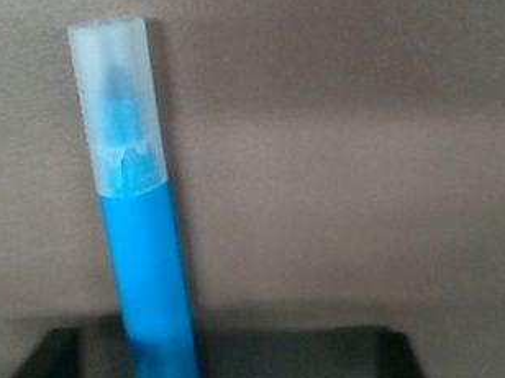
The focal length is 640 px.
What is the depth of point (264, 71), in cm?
13.4
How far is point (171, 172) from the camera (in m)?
0.142
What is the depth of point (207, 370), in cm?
15.5
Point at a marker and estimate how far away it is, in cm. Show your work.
Position in the image: (110, 49)
Opposite edges: (115, 275), (181, 264)
Size in pixels = √((181 − 115)² + (275 − 264)²) = 67 px
Actual size ≈ 1.4 cm
Distance from the camera = focal length × actual size ÷ size in pixels = 640 × 1.4 ÷ 67 = 13.4 cm
